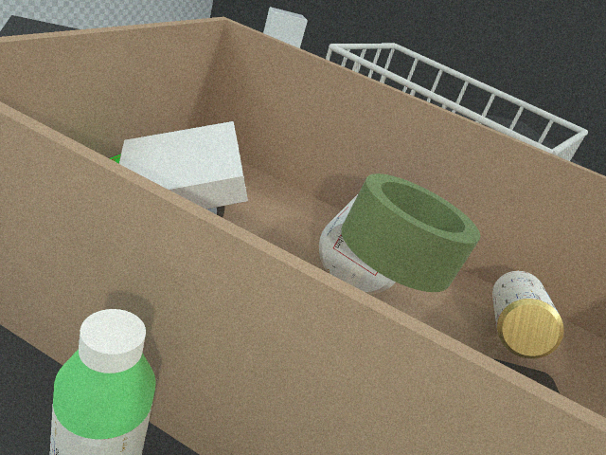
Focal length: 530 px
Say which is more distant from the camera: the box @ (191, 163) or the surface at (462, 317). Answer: the surface at (462, 317)
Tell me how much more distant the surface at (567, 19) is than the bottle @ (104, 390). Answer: 91.8 inches
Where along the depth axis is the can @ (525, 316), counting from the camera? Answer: 17.8 inches
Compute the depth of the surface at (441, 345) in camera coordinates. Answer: 9.5 inches
